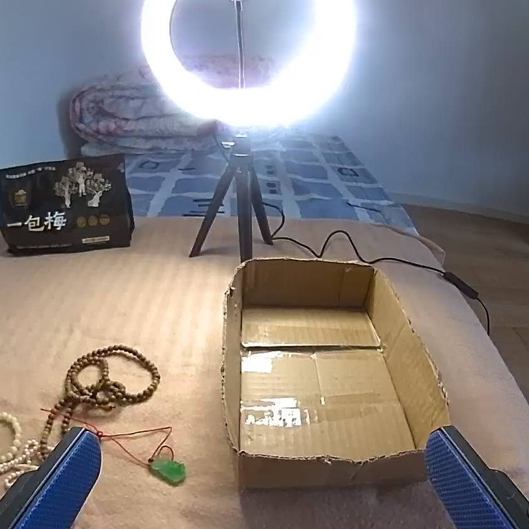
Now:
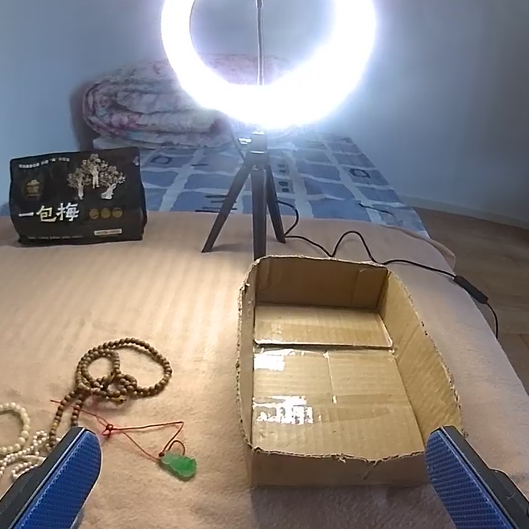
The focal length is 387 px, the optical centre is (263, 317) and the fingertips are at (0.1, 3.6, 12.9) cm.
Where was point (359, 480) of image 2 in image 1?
[347, 481]
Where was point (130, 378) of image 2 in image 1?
[119, 385]
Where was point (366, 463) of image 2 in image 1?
[352, 464]
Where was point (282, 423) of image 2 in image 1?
[270, 425]
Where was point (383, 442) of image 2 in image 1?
[371, 441]
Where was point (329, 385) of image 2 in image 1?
[317, 386]
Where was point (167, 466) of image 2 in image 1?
[156, 472]
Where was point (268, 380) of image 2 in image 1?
[256, 383]
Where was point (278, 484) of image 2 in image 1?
[267, 486]
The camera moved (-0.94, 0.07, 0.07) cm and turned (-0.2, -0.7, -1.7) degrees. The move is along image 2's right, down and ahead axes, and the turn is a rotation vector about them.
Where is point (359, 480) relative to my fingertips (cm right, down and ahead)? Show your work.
In image 1: (347, 481)
Lens distortion: too large to triangulate
Estimated depth ≈ 26.3 cm
Right of the camera ≈ 7.1 cm
Down from the camera ≈ 12.1 cm
From the fingertips = (right, down, depth) − fingertips = (7.1, 12.1, 26.3) − (0.1, 3.6, 12.9) = (7.0, 8.5, 13.4) cm
Between the fingers? no
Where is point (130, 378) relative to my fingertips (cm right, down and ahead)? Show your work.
In image 1: (119, 385)
Lens distortion: small
With the camera's turn undone = (119, 385) rotated by (0.2, 0.7, 1.7) degrees = (123, 379)
Shift in x = 123 − 130 = -7 px, too small to triangulate
Estimated depth ≈ 35.2 cm
Right of the camera ≈ -12.6 cm
Down from the camera ≈ 5.9 cm
From the fingertips = (right, down, depth) − fingertips = (-12.6, 5.9, 35.2) − (0.1, 3.6, 12.9) = (-12.7, 2.3, 22.3) cm
Between the fingers? no
